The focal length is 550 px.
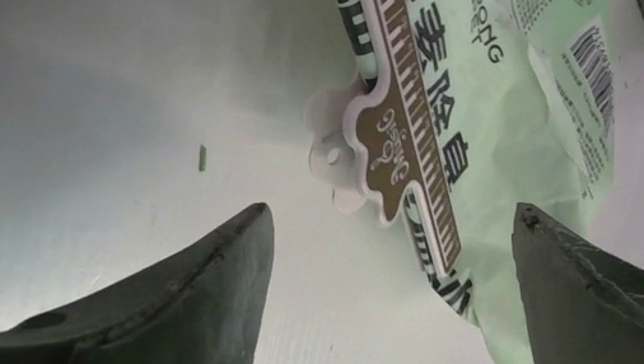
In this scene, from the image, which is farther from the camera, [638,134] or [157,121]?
[638,134]

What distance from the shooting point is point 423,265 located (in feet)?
0.71

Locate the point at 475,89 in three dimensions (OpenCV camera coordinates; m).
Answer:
(0.061, -0.037, 0.210)

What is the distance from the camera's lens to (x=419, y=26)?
173 mm

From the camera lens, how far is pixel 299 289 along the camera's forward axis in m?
0.22

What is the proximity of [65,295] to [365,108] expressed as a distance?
0.314 ft

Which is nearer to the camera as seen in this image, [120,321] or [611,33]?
[120,321]

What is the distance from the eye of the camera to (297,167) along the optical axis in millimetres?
207

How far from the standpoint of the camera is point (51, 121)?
0.15m

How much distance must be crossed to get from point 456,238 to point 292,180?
0.07m

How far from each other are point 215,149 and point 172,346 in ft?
0.34

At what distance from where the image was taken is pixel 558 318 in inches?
3.93

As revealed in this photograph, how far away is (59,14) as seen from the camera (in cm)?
14.3

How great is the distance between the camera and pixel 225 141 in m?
0.18

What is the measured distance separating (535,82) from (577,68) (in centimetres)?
7.5

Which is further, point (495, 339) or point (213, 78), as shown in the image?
point (495, 339)

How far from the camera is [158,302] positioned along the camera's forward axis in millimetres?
88

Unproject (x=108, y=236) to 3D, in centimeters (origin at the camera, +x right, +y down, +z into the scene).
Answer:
(-5.9, 1.5, 16.4)

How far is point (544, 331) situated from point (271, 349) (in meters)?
0.13

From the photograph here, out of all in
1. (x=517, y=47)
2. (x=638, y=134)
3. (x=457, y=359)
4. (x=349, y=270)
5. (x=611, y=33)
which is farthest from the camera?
(x=638, y=134)

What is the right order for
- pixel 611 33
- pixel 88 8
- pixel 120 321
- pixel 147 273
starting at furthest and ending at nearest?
pixel 611 33 → pixel 88 8 → pixel 147 273 → pixel 120 321

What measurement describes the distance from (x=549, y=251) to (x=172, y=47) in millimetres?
119

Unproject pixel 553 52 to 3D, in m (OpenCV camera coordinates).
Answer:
(0.117, -0.065, 0.260)
